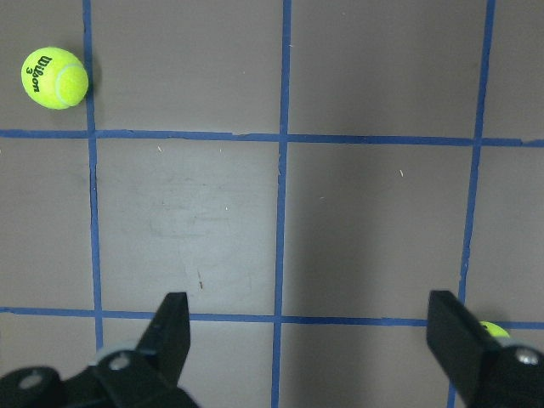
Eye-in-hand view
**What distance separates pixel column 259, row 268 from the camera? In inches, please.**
Estimated at 20.4 inches.

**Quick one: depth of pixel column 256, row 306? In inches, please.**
20.7 inches or so.

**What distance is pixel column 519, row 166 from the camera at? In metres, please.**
0.494 metres or so.

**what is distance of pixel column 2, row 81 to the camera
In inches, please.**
Estimated at 19.2 inches.

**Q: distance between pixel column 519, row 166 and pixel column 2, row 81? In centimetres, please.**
Looks like 65.0 centimetres.

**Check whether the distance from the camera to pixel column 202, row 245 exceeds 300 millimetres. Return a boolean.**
True

